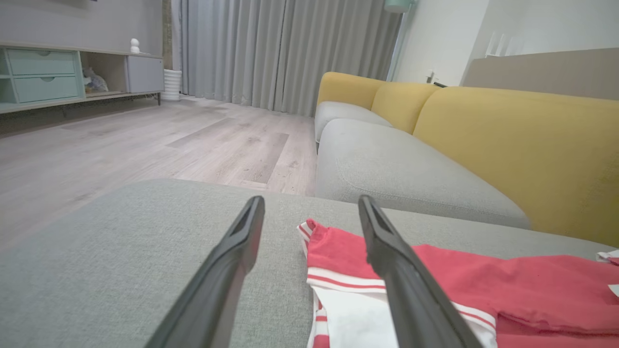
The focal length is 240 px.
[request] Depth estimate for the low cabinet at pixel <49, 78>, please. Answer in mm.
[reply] 1341 mm
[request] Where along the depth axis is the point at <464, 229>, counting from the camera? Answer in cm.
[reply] 39.0 cm
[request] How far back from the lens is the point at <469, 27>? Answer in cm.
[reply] 160.5 cm
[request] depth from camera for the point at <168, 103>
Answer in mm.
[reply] 2698 mm
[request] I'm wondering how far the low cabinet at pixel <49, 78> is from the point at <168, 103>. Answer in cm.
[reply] 138.9 cm
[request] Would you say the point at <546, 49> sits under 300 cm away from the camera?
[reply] yes
